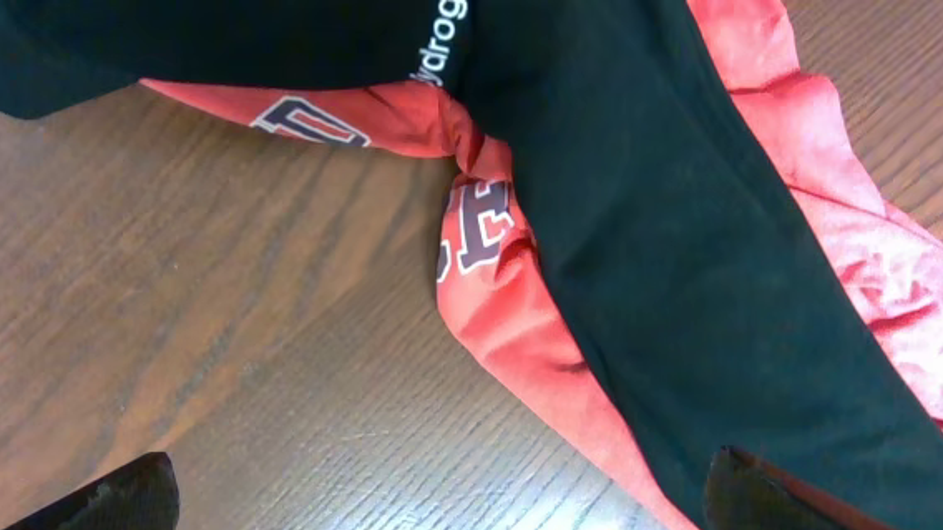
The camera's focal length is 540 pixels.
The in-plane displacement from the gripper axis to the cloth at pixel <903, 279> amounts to 21.8 cm to the right and 2.5 cm down.
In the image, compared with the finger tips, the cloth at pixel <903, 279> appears higher.
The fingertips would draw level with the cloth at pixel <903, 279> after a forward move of 16.0 cm.
